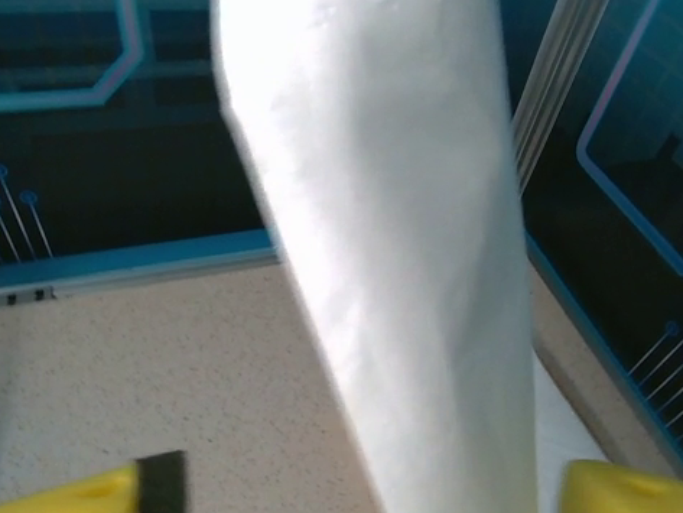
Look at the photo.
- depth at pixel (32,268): 28 inches
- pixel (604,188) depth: 27 inches
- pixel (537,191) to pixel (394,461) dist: 32 inches
